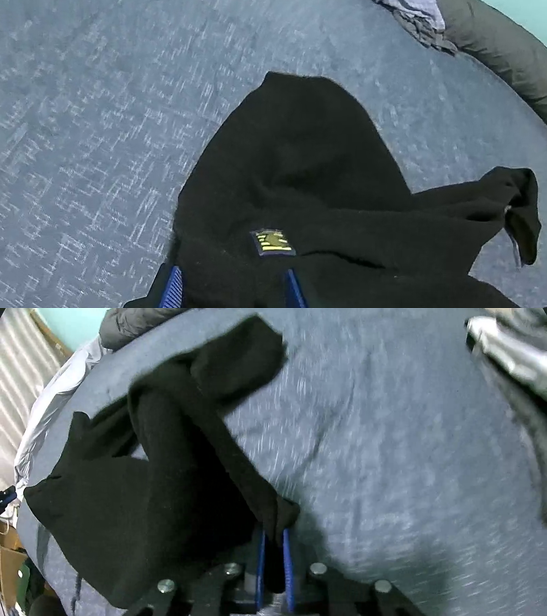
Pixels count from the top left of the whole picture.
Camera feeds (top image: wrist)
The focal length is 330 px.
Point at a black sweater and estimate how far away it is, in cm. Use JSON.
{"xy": [315, 206], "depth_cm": 29.5}
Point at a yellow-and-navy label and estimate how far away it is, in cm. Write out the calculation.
Position in the image: (269, 242)
Endpoints: (254, 242), (288, 242)
Size in pixels = 288 - 254 = 34 px
Real size: about 2.8 cm
Depth = focal length * real size / size in pixels = 330 * 2.8 / 34 = 27.2 cm
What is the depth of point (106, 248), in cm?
22.8
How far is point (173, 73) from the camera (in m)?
0.348
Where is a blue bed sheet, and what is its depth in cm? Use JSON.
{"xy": [42, 120], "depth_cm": 26.4}
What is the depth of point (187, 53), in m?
0.375
